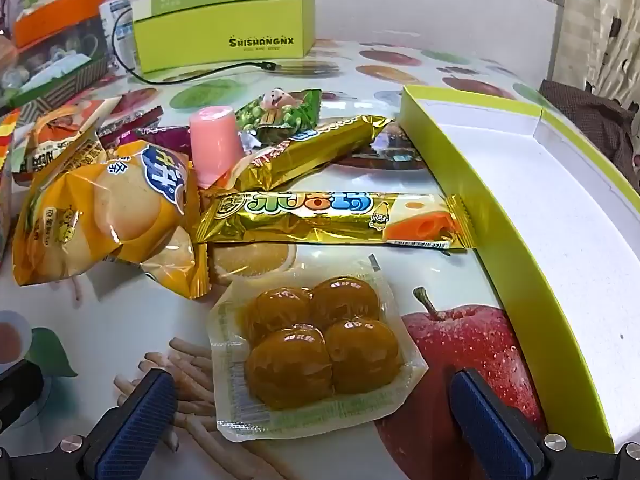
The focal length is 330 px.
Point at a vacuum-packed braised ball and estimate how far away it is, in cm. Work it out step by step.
Position in the image: (316, 349)
Edge pixels: (278, 330), (298, 408)
Apparent span = sqrt((298 - 278)^2 + (408 - 330)^2) = 81 px
Actual span: about 2.7 cm
Distance from the camera = focal length * actual span / apparent span = 330 * 2.7 / 81 = 11.0 cm
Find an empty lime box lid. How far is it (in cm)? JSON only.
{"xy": [491, 234], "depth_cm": 13.5}
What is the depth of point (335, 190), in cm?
18.4
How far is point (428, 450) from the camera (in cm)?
9.8
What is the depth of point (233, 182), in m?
0.162
